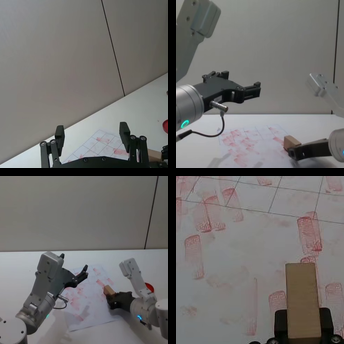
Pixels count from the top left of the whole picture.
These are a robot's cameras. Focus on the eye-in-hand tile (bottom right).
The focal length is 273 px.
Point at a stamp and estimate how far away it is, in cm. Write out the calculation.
Pixel: (302, 302)
Edge pixels: (286, 307), (319, 306)
Apparent size = sqrt((319 - 286)**2 + (307 - 306)**2) = 33 px
Actual size ~ 1.9 cm
Distance = focal length * actual size / apparent size = 273 * 1.9 / 33 = 15.7 cm
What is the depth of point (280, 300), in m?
0.174
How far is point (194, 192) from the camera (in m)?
0.226
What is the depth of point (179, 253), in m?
0.196
